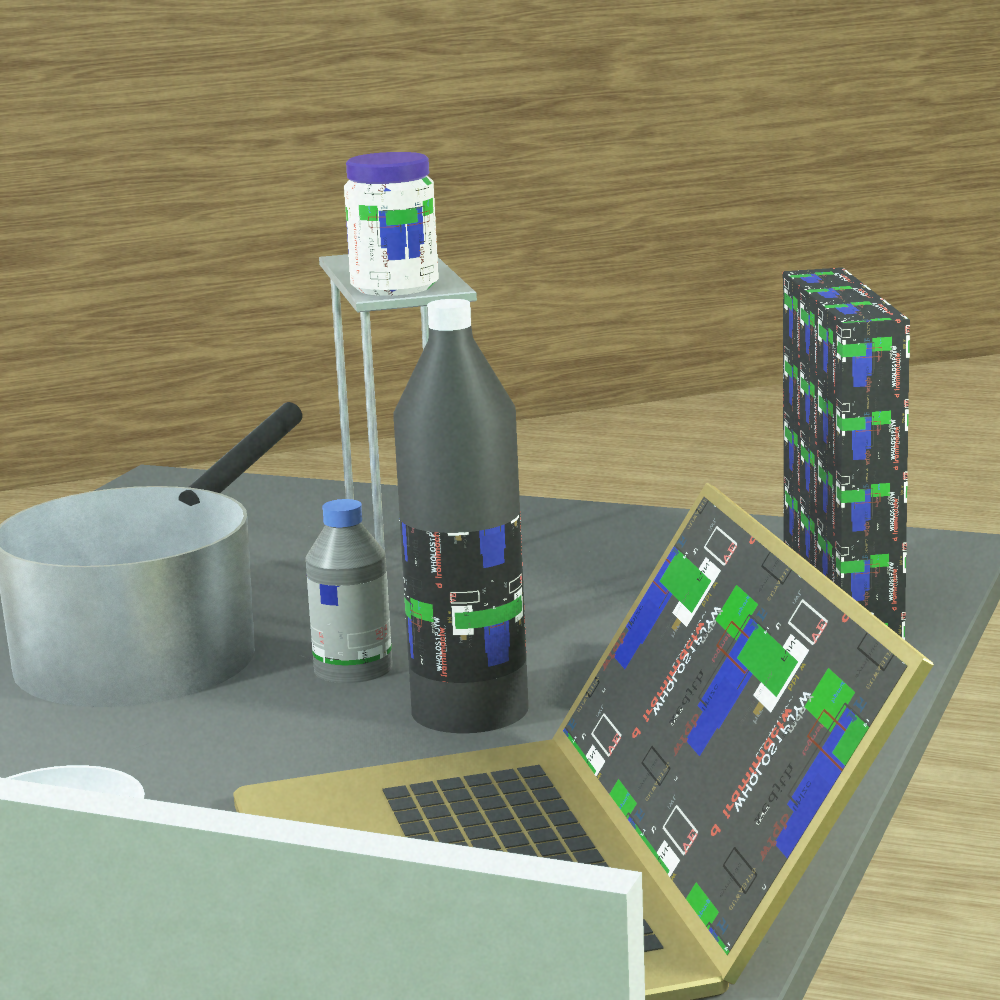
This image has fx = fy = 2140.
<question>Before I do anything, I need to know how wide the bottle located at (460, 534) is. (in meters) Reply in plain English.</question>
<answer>That'd be about 0.09 m.</answer>
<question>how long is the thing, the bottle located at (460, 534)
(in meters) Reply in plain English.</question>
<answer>Maybe 0.32 m.</answer>
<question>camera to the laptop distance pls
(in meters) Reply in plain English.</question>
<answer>It's 1.37 m away.</answer>
